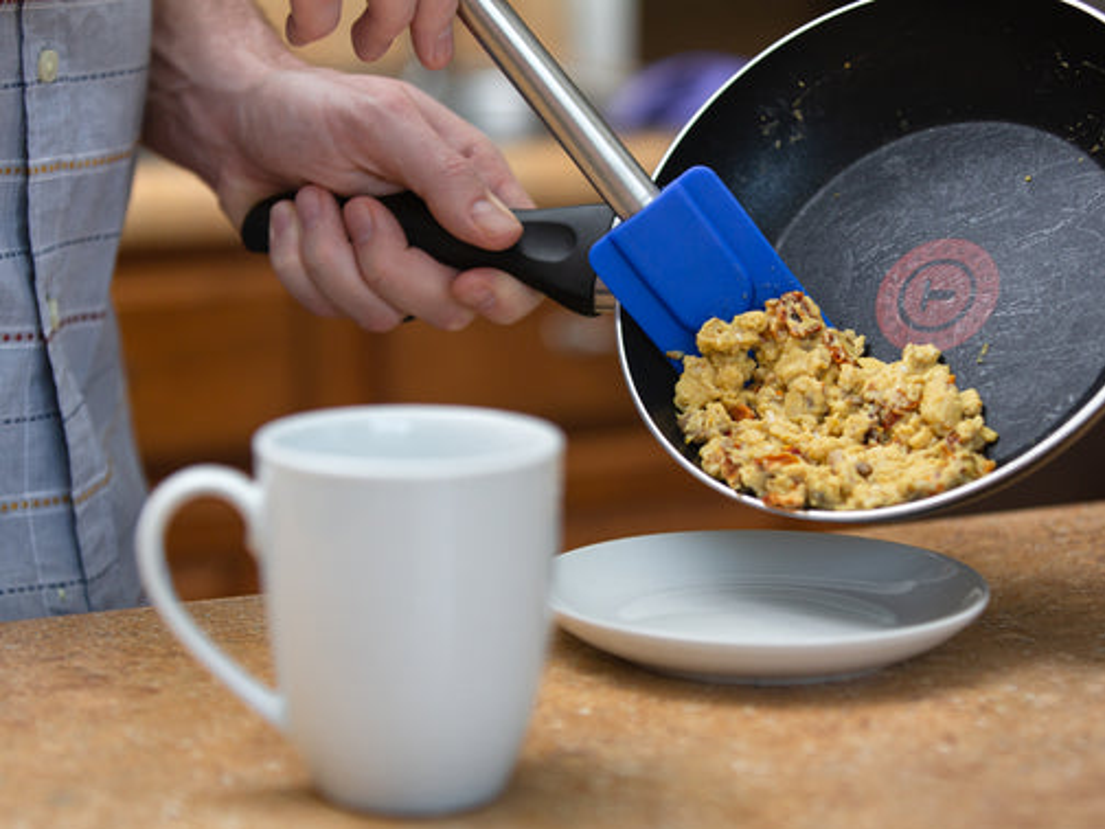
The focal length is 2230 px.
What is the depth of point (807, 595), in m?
0.81
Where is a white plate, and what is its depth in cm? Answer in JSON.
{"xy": [764, 602], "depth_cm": 80.4}
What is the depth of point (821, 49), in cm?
90.5
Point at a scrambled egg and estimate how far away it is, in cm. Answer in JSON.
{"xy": [825, 413], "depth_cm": 83.3}
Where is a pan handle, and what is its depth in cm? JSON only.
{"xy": [527, 259], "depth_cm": 91.0}
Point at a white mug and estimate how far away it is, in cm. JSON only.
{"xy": [391, 595], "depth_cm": 63.2}
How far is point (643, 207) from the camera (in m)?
0.86
